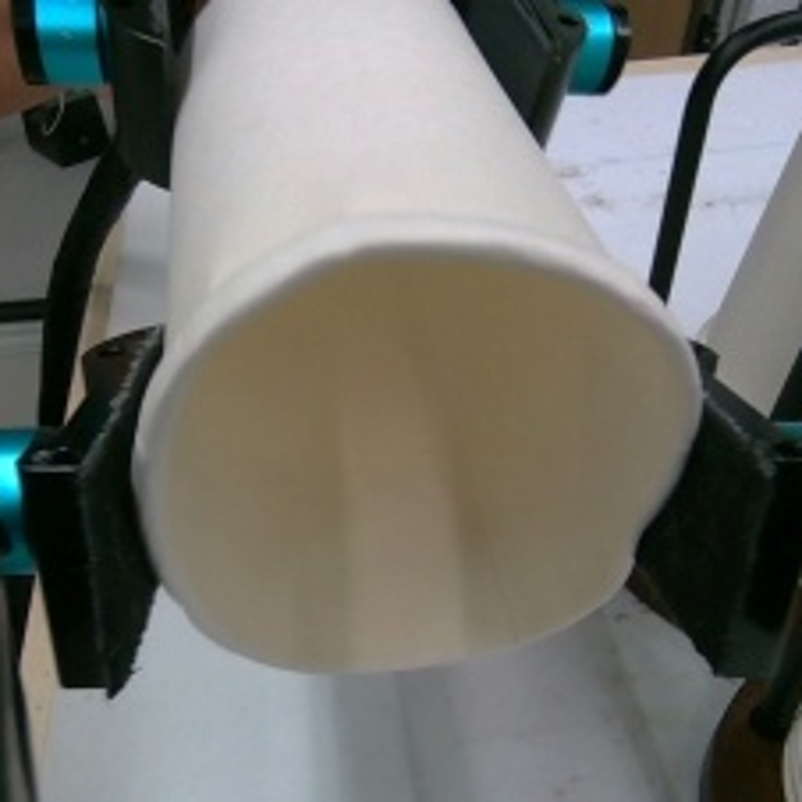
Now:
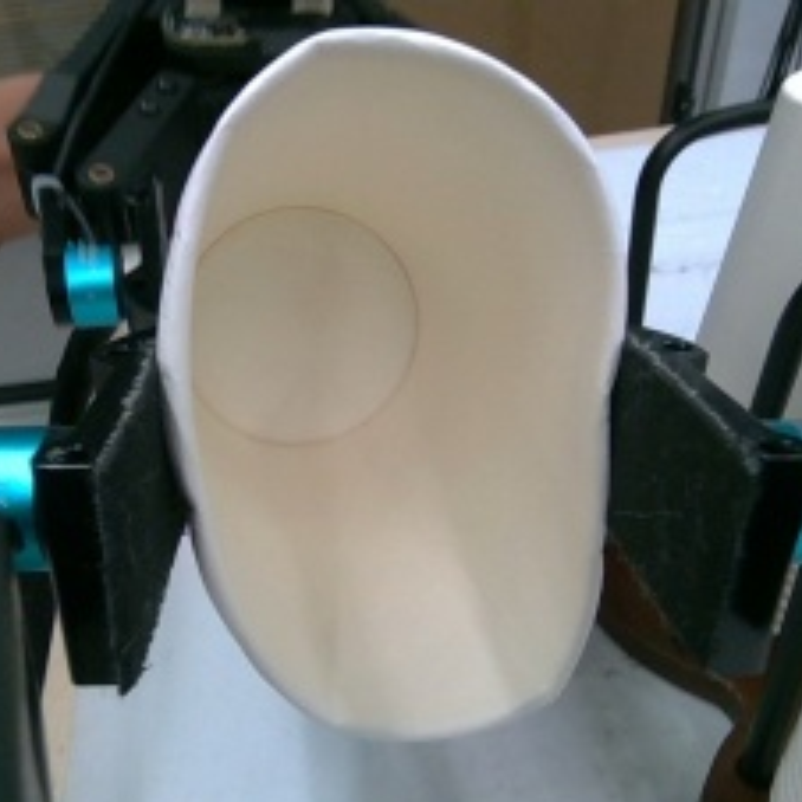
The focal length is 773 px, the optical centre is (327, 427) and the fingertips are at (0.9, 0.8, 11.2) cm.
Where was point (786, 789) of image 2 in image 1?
[800, 747]
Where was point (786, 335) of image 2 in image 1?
out of view
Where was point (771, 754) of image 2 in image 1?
[789, 708]
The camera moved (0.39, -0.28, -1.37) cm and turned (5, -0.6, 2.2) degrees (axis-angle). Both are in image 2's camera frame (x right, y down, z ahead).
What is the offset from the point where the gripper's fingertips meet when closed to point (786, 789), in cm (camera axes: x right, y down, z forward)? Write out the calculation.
Same point in image 1: (800, 747)
Lens distortion: small
With the camera's turn undone = (800, 747) rotated by (-5, 0.6, -2.2) degrees = (845, 812)
Parallax in x = 845 − 786 = 59 px
Pixels from centre = 845 − 327 = 518 px
Depth = (focal length × move right − pixels from centre × move ahead) ÷ parallax = (773 × 0.39 − 518 × (-1.37)) ÷ 59 = (301.47 − (-709.66)) ÷ 59 = 1011.13 ÷ 59 = 17.1 cm
Right of the camera ≈ 10.3 cm
Down from the camera ≈ 8.1 cm
From the fingertips = (right, down, depth) − fingertips = (10.3, 8.1, 17.1) − (0.9, 0.8, 11.2) = (9.4, 7.3, 5.9) cm
Is that point where the fingertips would close? no
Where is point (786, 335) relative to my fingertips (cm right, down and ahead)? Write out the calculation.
Same point in image 1: out of view, so can't triangulate
Depth by eye ≈ 14.9 cm
Right of the camera = (x − centre x) × depth ÷ focal length = (786 − 327) × 14.9 ÷ 773 = 8.8 cm
Down from the camera = (y − centre y) × depth ÷ focal length = (335 − 427) × 14.9 ÷ 773 = -1.8 cm
From the fingertips = (right, down, depth) − fingertips = (8.8, -1.8, 14.9) − (0.9, 0.8, 11.2) = (7.9, -2.6, 3.7) cm
Is that point where the fingertips would close? no
